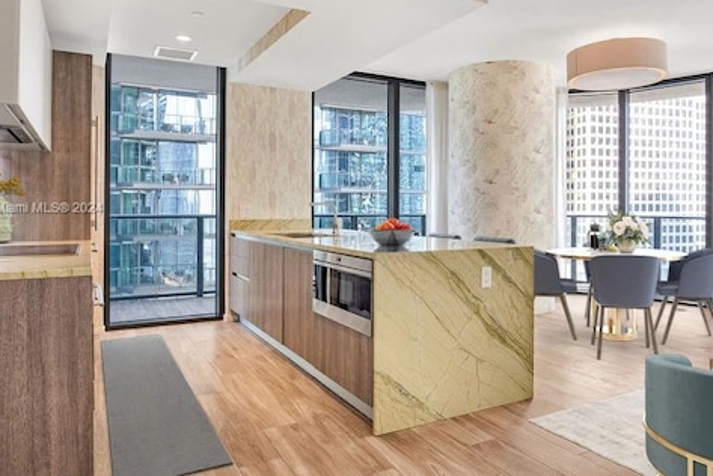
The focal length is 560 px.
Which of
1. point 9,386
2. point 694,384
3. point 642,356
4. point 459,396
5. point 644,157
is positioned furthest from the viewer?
point 644,157

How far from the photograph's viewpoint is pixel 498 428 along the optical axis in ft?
9.59

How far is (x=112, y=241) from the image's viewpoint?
5573mm

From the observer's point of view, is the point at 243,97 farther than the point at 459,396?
Yes

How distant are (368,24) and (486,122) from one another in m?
2.45

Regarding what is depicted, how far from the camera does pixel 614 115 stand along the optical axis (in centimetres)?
683

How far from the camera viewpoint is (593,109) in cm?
699

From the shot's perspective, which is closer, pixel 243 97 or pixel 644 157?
pixel 243 97

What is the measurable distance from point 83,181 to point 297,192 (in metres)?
2.12

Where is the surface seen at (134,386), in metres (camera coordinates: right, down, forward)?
(-1.40, 0.94, 3.70)

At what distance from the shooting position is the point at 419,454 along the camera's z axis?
2.66m

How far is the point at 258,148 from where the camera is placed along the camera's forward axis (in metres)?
5.76

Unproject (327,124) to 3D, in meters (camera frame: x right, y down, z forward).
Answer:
(-0.33, -1.32, 6.44)

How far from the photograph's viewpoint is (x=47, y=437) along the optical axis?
2.30 meters

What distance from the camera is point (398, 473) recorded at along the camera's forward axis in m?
2.48

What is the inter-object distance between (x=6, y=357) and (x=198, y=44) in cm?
346

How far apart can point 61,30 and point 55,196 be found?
1.24 m

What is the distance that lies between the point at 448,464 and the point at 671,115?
19.1ft

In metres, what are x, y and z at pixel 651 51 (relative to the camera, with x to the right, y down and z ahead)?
(2.36, -1.48, 4.25)

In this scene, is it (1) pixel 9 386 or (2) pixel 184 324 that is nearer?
(1) pixel 9 386

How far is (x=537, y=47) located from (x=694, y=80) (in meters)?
2.38

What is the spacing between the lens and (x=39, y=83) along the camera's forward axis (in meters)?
3.18

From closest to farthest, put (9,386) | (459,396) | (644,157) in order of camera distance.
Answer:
(9,386) < (459,396) < (644,157)
